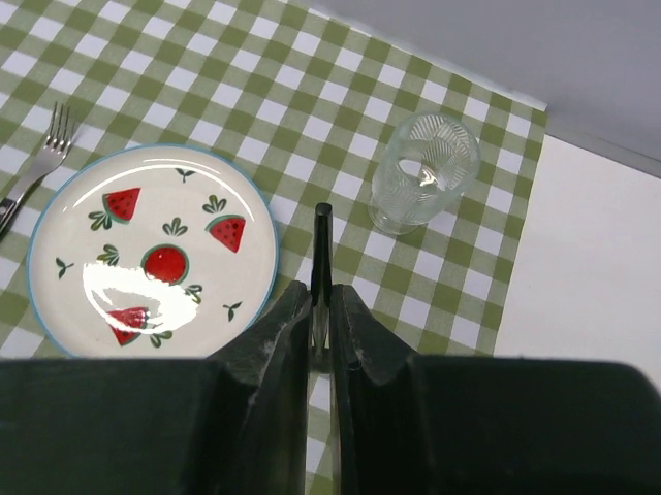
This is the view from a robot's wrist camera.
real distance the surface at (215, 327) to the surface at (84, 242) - 13.8 centimetres
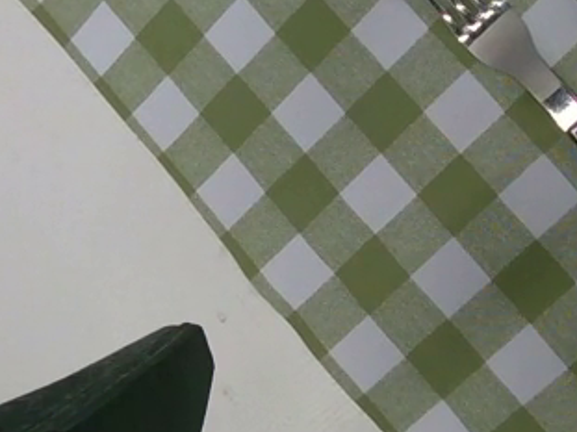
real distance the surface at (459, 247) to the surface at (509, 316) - 3.5 centimetres
